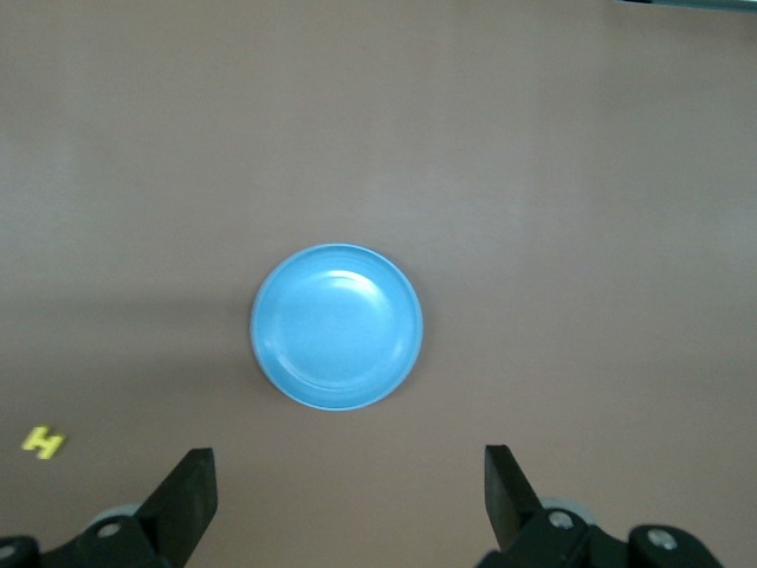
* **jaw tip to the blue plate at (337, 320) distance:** 39.5 centimeters.
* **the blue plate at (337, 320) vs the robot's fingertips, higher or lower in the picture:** Higher.
